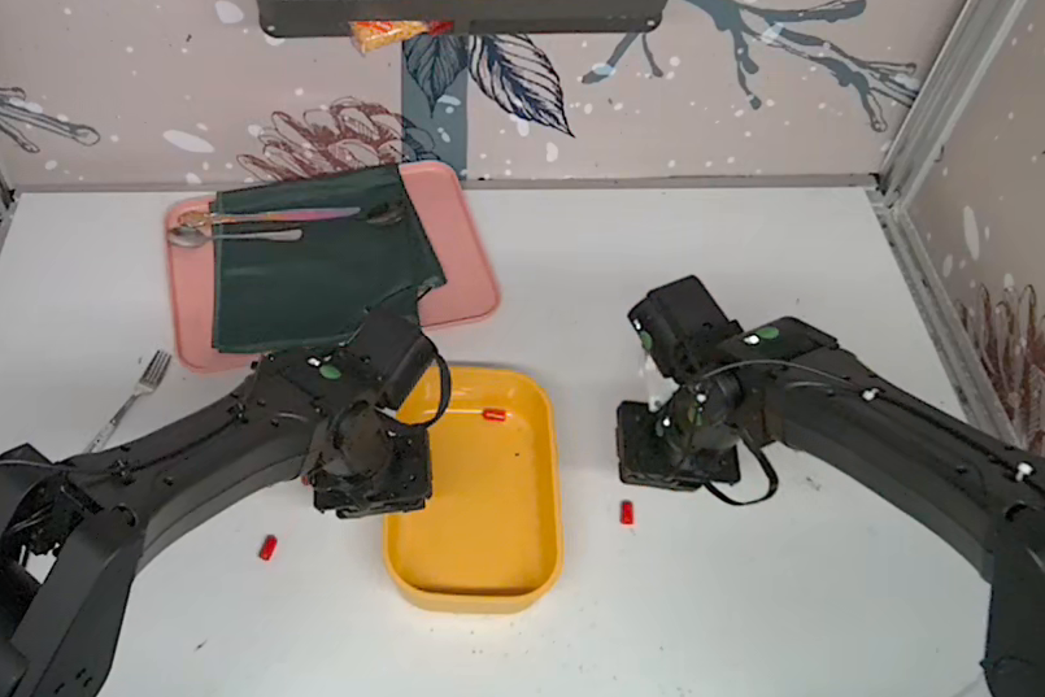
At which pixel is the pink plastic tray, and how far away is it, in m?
(467, 291), 1.111 m
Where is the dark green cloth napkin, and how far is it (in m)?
(261, 288), 1.122 m
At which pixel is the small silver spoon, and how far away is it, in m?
(184, 235), 1.160 m
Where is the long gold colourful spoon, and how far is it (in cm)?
(194, 214), 119.6 cm
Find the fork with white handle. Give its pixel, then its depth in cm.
(152, 377), 105.2 cm
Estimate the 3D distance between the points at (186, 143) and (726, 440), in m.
0.79
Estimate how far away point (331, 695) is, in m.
0.83
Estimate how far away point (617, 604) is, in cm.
88.9
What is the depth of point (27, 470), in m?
0.49
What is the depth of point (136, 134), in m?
1.23
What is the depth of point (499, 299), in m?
1.10
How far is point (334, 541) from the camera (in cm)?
92.7
